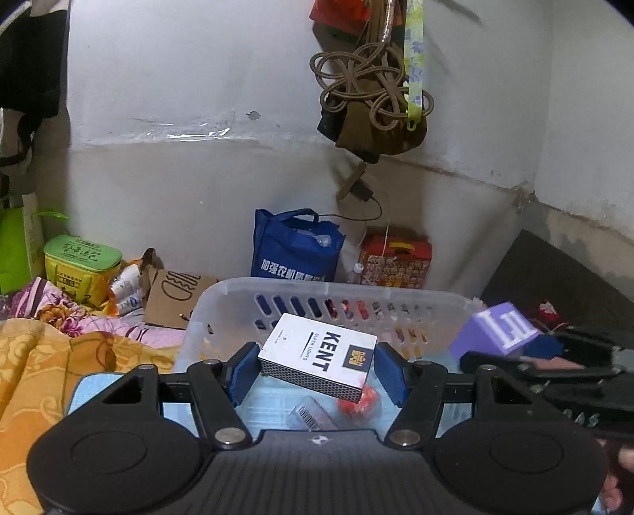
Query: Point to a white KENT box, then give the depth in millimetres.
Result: (x=321, y=357), 140 mm
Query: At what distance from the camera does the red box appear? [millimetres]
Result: 1001
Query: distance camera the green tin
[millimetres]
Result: 671
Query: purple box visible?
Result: Yes.
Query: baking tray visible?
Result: No.
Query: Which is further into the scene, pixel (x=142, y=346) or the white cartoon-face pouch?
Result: No white cartoon-face pouch visible.
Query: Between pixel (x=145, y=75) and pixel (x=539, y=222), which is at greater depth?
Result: pixel (x=539, y=222)
